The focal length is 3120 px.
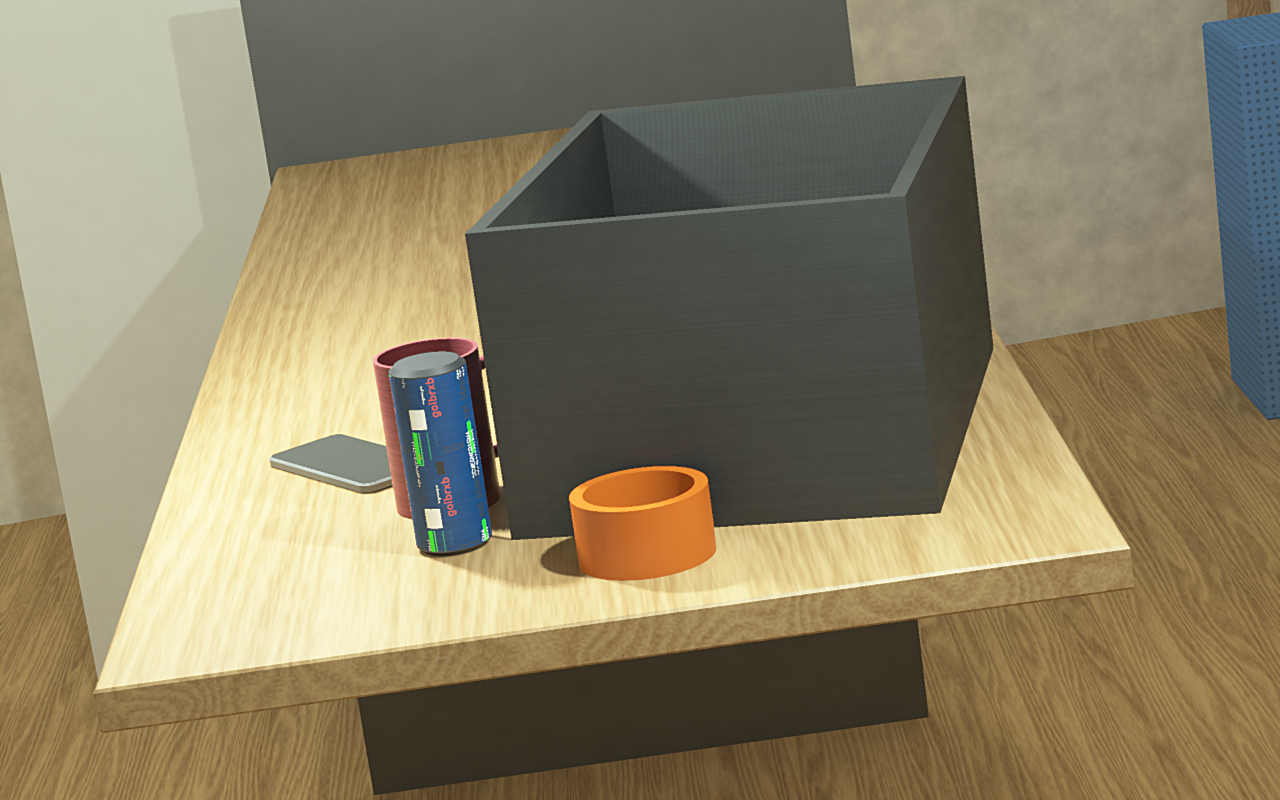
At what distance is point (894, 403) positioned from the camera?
82.09 inches

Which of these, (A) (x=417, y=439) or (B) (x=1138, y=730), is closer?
(A) (x=417, y=439)

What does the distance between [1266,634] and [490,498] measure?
1.931 metres

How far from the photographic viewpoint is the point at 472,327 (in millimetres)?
2765

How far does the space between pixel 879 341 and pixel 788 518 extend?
14.2cm

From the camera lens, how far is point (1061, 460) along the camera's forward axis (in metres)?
2.177

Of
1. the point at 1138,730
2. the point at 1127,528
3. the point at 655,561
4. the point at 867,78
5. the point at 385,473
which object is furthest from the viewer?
the point at 867,78

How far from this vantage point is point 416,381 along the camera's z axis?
211.6cm

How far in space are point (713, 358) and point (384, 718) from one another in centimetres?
178.6

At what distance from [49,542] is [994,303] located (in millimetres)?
1645

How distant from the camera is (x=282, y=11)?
3.564m

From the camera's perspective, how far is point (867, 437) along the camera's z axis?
6.876 feet

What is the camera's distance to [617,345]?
211.2cm

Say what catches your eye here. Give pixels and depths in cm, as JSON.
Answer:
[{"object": "can", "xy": [440, 453], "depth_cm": 212.9}]

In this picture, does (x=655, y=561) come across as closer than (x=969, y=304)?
Yes

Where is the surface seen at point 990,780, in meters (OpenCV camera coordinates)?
(0.406, 0.441, 3.622)

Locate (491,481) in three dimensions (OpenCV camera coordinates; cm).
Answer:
(-10.7, 5.9, 225.1)

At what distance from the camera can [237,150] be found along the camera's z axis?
4019mm
